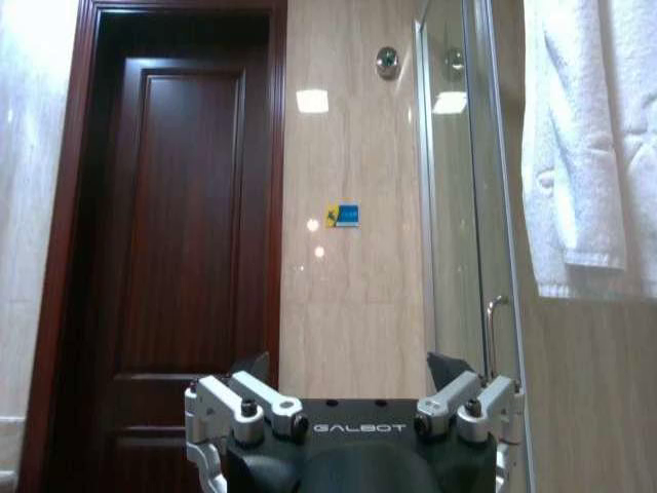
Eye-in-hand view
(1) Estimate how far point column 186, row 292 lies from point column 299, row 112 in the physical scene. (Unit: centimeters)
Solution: 66.3 centimeters
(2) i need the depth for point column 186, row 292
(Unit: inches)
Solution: 49.1 inches
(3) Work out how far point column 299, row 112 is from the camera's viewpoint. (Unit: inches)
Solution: 50.2 inches
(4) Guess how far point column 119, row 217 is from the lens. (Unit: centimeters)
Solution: 128.8 centimeters
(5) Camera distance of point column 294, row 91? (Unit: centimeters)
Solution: 128.6 centimeters
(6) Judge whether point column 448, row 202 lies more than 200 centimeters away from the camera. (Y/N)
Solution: N
